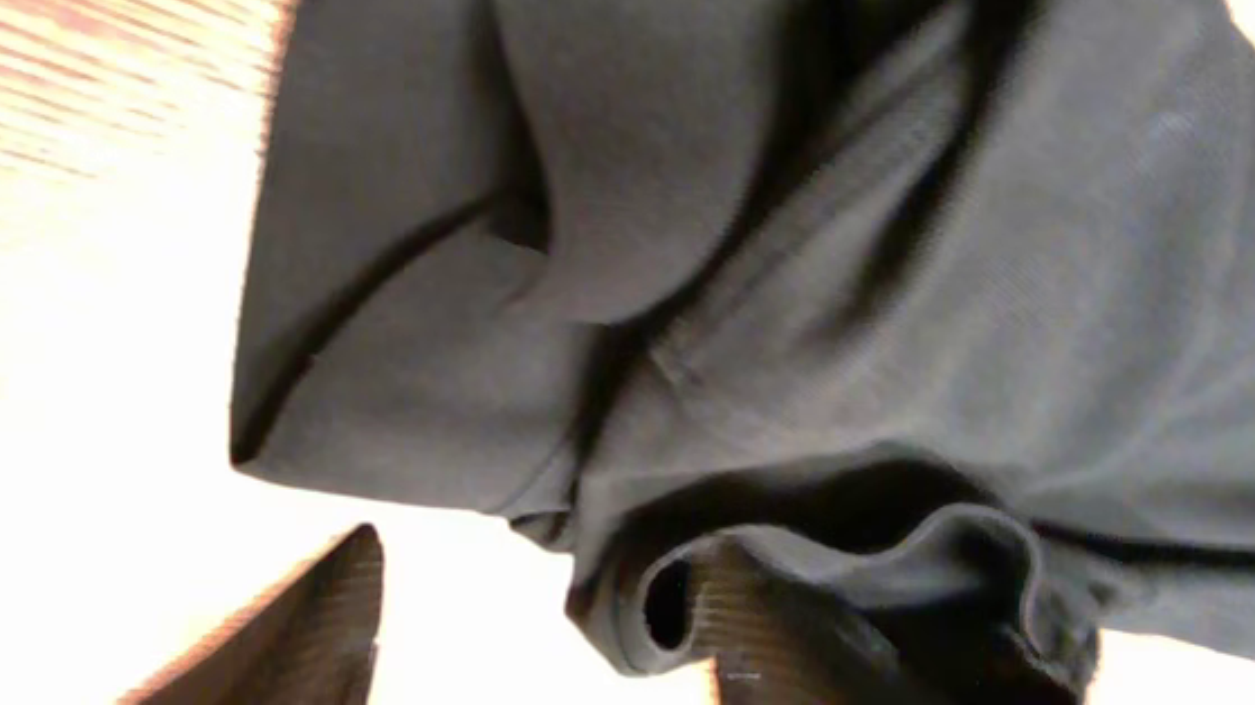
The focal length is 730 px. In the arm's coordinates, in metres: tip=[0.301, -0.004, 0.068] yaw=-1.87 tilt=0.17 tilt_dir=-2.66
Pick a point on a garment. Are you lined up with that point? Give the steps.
Garment: pixel (759, 266)
Going straight down, the gripper lands at: (510, 301)
Error right in the image: about 0.043 m
Error up in the image: about 0.015 m
Image right, in the arm's axes = (cos(yaw), sin(yaw)) = (cos(-1.87), sin(-1.87)) = (-0.295, -0.956)
Image up, in the arm's axes = (-sin(yaw), cos(yaw)) = (0.956, -0.295)
Move = error right * image right + error up * image up = 0.043 * (-0.295, -0.956) + 0.015 * (0.956, -0.295) = (0.002, -0.046) m
Target = tip + move = (0.301, -0.004) + (0.002, -0.046) = (0.303, -0.050) m
Distance to move = sqrt(0.002^2 + (-0.046)^2) = 0.046 m
Lined up (within 0.02 m)? 0.046 >= 0.02, so no
